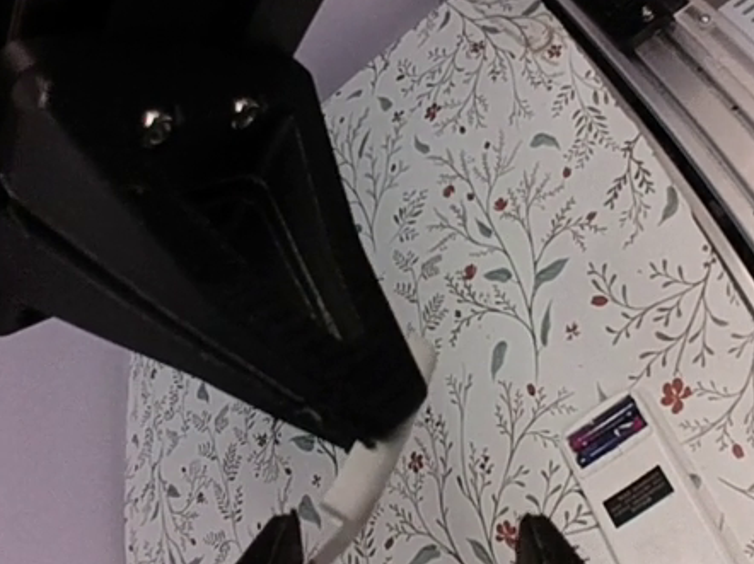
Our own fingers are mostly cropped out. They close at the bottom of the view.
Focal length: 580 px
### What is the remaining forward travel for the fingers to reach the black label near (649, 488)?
About 12.5 centimetres along the axis.

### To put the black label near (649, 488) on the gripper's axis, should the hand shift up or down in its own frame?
The gripper should go down.

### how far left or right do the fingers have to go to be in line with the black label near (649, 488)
My estimate is 12.4 centimetres to the right.

